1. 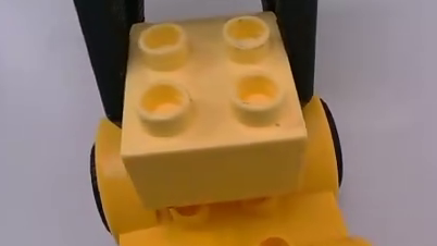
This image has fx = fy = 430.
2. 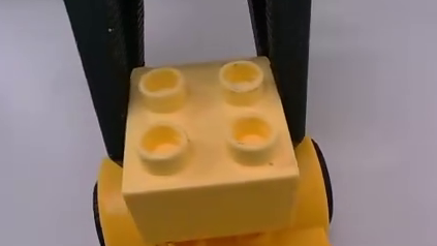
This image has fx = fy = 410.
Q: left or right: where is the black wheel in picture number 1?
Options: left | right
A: right
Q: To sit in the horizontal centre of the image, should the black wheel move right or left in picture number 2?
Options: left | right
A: left
